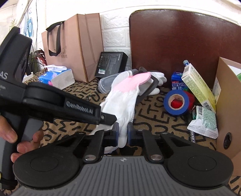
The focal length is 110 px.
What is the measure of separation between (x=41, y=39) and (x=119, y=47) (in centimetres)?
73.6

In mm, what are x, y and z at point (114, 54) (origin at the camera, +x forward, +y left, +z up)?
(378, 32, 151)

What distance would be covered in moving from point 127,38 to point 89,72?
187mm

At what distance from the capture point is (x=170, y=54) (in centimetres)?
30.4

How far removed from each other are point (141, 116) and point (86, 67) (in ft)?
0.87

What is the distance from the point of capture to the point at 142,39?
1.079 feet

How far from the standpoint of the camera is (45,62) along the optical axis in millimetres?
565

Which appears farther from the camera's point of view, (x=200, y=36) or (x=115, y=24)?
(x=115, y=24)

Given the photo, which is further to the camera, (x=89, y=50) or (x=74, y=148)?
(x=89, y=50)

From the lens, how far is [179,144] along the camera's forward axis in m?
0.07

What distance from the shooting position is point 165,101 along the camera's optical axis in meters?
0.23

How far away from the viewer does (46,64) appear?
56.9cm

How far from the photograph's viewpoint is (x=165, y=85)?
34.1 cm

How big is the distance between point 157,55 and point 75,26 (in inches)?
11.30

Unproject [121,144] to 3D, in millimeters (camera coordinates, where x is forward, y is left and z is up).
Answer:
(132, 2, -58)

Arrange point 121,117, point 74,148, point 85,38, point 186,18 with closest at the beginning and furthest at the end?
point 74,148 → point 121,117 → point 186,18 → point 85,38

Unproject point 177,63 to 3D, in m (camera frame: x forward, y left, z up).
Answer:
(0.305, -0.164, 0.105)

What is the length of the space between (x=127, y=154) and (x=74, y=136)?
0.11 metres

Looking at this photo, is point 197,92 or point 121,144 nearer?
point 121,144

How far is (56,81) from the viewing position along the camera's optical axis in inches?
13.57

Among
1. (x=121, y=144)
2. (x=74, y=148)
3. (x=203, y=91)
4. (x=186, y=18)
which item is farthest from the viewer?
(x=186, y=18)

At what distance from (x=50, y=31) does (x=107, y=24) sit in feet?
0.77

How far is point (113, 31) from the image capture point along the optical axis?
1.231ft
